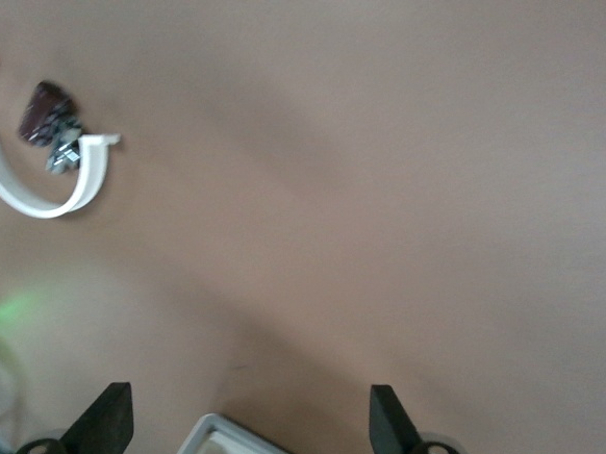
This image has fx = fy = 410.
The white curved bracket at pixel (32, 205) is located 40 cm from the end effector's fingertips.
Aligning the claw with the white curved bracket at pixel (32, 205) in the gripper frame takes 26 cm left and 9 cm up.
